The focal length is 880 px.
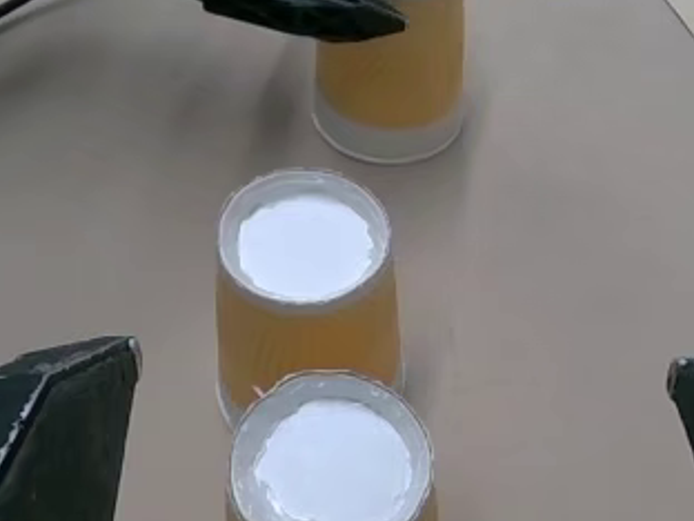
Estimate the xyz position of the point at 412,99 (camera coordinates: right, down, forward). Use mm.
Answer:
(27, -65, 362)

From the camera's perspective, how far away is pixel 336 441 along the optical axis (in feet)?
0.730

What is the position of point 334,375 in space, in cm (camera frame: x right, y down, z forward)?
(-0.3, 3.1, 23.3)

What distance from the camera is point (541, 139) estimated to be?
403 mm

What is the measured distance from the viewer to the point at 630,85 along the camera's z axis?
1.400ft

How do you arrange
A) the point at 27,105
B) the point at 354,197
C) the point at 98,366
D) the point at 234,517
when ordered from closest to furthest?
the point at 98,366 < the point at 234,517 < the point at 354,197 < the point at 27,105

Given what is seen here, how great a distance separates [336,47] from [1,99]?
0.167 m

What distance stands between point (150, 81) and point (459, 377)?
0.686ft

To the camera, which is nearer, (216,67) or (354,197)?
(354,197)

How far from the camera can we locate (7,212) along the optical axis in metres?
0.367

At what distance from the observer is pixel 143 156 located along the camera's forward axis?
0.389 metres

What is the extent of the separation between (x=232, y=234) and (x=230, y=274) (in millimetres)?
16

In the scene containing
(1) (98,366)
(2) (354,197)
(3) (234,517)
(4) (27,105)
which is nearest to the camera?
(1) (98,366)

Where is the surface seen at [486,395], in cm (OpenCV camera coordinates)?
(5.1, 4.9, 31.7)

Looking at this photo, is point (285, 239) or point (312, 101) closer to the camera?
point (285, 239)

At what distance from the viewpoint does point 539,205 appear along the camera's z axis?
0.377m

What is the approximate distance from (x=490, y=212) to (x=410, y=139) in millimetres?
46

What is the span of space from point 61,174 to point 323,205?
0.160 meters

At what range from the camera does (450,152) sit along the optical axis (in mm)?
396

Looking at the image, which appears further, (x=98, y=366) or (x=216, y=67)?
(x=216, y=67)

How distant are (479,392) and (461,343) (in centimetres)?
2.2

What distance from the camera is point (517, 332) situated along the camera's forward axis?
1.097 ft

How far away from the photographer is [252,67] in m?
0.428
